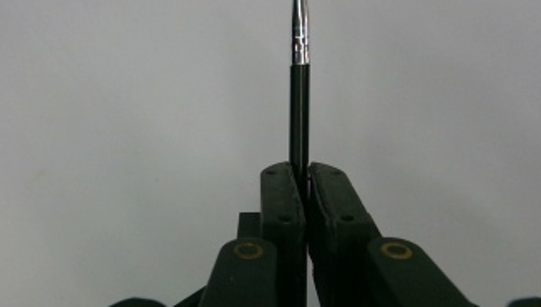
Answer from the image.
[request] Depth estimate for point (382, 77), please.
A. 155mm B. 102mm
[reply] A
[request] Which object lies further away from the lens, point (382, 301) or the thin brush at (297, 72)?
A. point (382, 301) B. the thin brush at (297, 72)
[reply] B
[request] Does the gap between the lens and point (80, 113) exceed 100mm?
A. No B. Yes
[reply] B
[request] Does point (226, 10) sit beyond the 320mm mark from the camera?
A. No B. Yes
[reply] A
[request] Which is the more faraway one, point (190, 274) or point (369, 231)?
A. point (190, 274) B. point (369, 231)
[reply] A
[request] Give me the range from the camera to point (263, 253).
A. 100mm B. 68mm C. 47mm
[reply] B
